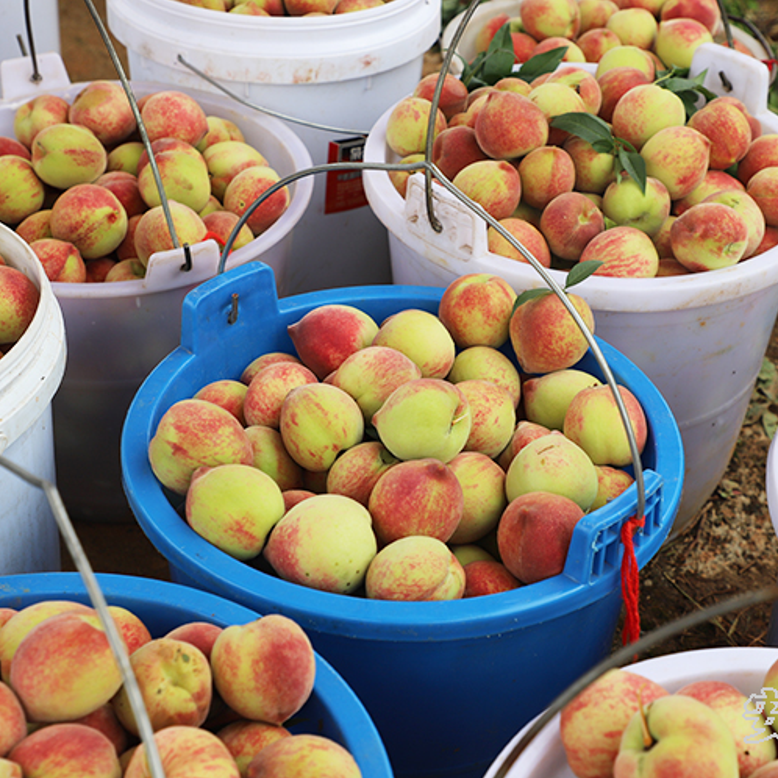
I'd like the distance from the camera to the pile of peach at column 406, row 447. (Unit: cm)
roughly 93.9 centimeters
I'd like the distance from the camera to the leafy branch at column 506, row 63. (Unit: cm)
roughly 133.2 centimeters
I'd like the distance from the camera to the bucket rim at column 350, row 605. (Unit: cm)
roughly 85.8 centimeters
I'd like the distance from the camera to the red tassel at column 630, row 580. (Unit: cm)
roughly 87.0 centimeters
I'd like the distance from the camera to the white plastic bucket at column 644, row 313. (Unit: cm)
roughly 111.5 centimeters
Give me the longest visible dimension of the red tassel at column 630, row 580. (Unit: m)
roughly 0.077 meters
